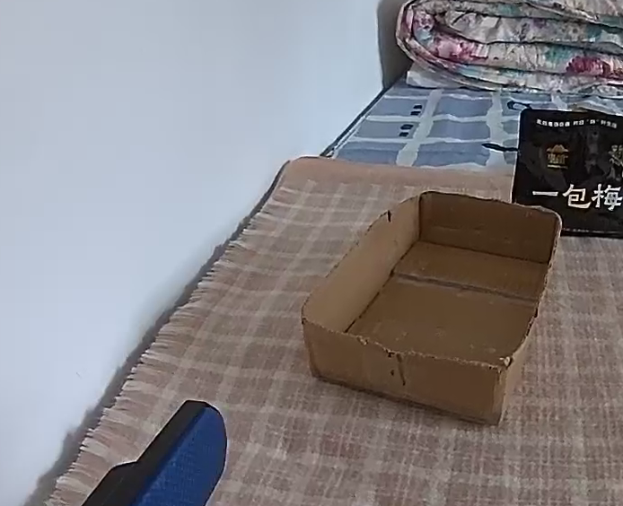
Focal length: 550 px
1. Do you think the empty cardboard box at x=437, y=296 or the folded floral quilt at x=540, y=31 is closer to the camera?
The empty cardboard box.
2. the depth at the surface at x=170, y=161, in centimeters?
55.9 cm.
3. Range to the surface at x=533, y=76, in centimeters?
124.9 cm.
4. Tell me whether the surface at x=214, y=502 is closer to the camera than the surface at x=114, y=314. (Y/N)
Y.
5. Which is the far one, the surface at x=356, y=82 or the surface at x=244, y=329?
The surface at x=356, y=82.
